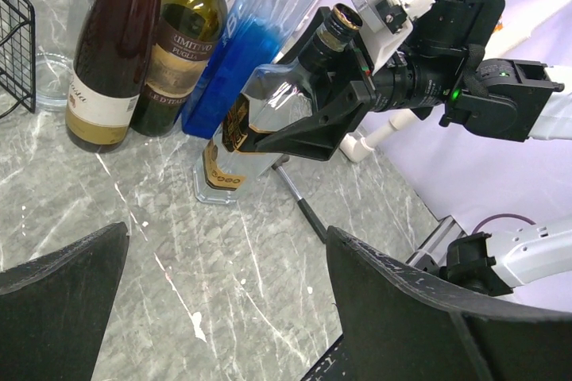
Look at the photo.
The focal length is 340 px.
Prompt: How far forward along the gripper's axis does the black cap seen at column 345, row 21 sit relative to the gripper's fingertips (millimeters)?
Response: Around 204 millimeters

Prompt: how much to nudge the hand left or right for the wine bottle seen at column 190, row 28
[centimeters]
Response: Left: 4.7 centimeters

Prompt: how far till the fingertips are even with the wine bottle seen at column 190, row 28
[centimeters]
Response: Around 27.1 centimeters

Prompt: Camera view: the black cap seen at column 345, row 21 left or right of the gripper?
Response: Right

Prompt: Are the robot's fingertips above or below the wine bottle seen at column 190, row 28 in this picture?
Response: Below

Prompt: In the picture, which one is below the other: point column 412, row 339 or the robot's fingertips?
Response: Point column 412, row 339

